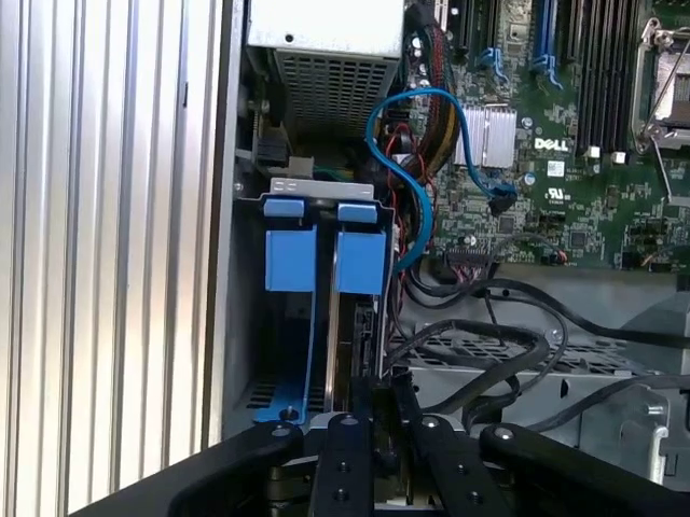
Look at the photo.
**Question:** If you measured from the camera, would the spot at (590, 490) or the spot at (30, 347) be closer? Answer in JSON.
**Answer:** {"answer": "spot at (590, 490)"}

**Question:** Taking depth into account, what's the distance between the spot at (285, 378) and the spot at (30, 347) (mm)? Answer in JSON.
**Answer:** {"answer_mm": 208}

**Question:** How far are the spot at (590, 490) and the spot at (154, 447) from each other (mm)? Answer in JSON.
**Answer:** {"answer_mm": 334}

**Question:** What is the depth value of the spot at (285, 378) (mm)? Answer in JSON.
**Answer:** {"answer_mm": 272}

**Question:** Please estimate how far the spot at (602, 235) lies from the spot at (633, 124). (Unit: mm) Answer in JSON.
**Answer:** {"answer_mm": 88}

**Question:** the depth at the spot at (602, 235) (mm)? Answer in JSON.
**Answer:** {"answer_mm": 332}

**Question:** the depth at the spot at (435, 310) (mm)? Answer in JSON.
**Answer:** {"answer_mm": 334}

